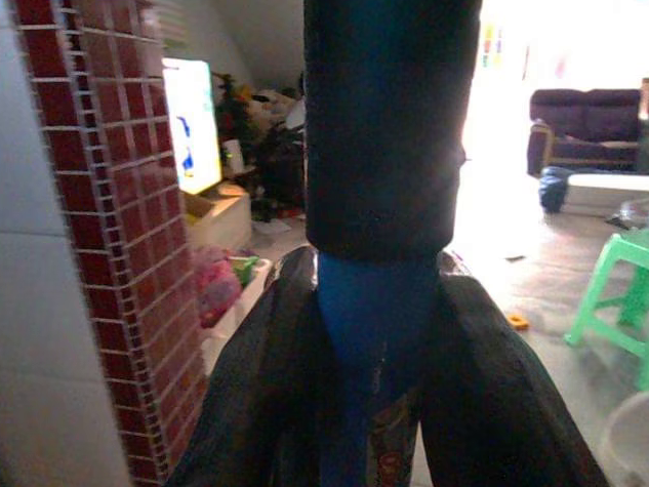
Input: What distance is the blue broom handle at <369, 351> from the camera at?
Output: 7 cm
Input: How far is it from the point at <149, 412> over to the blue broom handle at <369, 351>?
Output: 61 cm
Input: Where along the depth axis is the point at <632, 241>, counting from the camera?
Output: 121 cm
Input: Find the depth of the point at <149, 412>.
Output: 58 cm
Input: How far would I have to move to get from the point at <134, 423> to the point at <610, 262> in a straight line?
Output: 131 cm
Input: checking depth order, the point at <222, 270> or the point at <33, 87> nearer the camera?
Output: the point at <33, 87>
